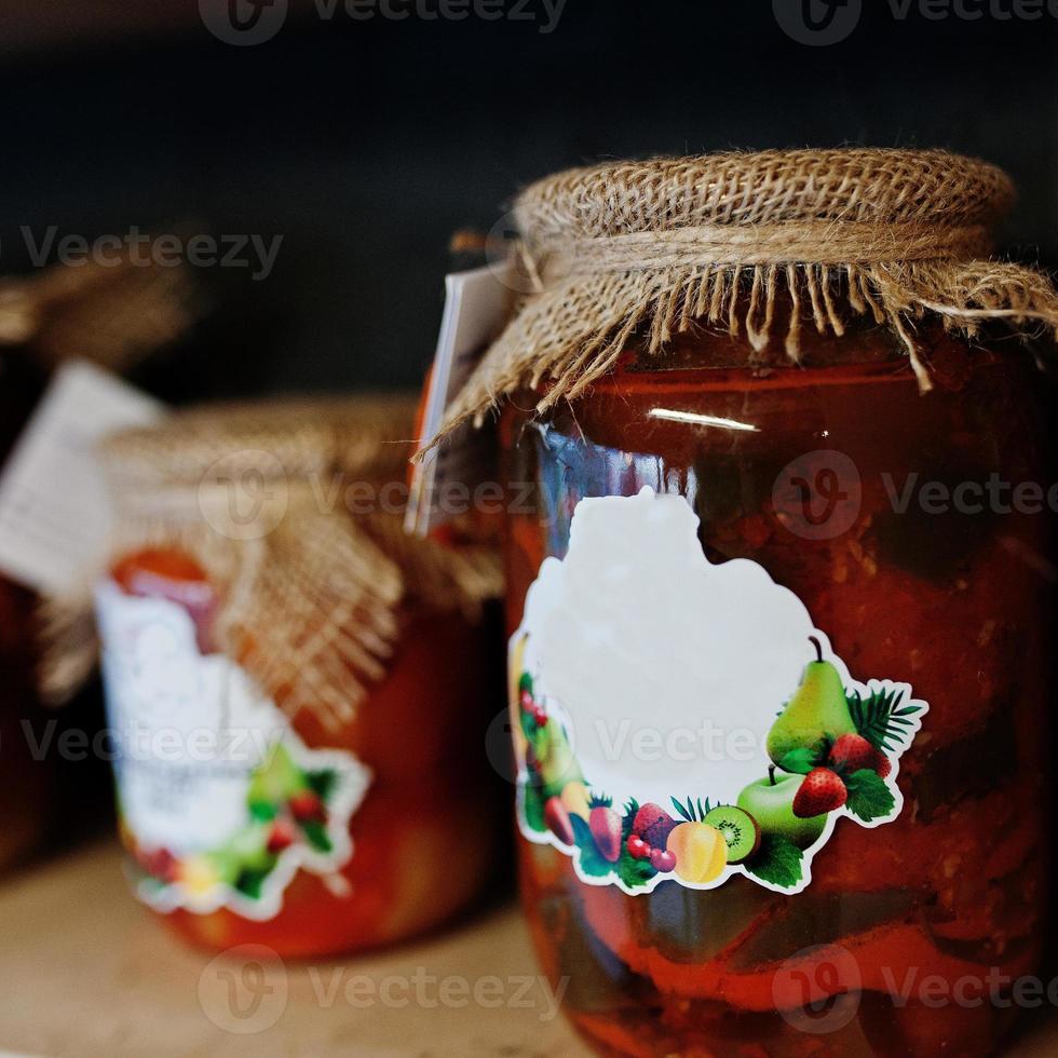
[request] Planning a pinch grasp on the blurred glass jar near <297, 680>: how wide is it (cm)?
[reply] 9.2 cm
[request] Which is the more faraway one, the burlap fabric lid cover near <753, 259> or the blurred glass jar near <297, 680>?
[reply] The blurred glass jar
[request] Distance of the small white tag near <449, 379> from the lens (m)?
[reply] 0.364 m
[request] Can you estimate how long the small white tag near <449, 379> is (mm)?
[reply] 58 mm
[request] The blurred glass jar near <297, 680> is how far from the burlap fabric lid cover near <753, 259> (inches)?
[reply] 6.0 in
